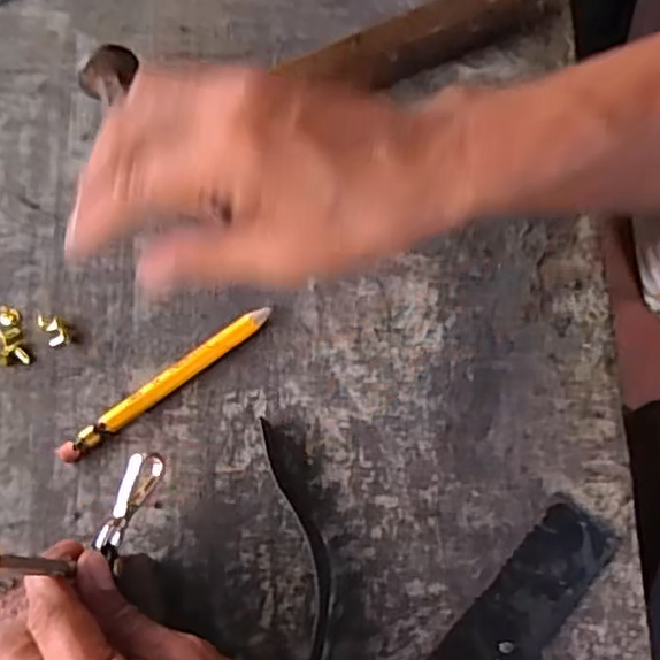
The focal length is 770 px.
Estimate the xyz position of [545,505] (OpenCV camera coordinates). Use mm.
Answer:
(101, 84, 351)

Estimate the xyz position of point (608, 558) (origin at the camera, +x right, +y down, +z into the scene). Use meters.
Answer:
(0.129, 0.107, 0.341)

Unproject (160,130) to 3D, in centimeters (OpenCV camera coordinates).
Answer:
(-6.0, -6.6, 29.3)

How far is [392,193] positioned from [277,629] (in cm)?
19.1

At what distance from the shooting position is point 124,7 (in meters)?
0.483

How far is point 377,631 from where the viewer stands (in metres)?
0.328

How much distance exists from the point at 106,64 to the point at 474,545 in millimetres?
303

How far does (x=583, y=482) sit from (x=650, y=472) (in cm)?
17.9

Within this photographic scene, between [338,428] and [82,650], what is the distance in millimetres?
167

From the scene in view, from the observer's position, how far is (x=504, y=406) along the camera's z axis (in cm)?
37.5

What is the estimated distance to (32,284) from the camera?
1.327 ft

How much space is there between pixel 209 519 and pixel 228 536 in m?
0.012

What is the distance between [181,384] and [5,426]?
0.287 feet

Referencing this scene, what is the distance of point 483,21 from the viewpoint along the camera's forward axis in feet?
1.480

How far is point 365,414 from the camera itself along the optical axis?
37.4 cm

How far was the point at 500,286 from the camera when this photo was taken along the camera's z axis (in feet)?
1.326

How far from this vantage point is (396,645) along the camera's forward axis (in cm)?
32.5

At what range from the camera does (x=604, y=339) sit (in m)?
0.390
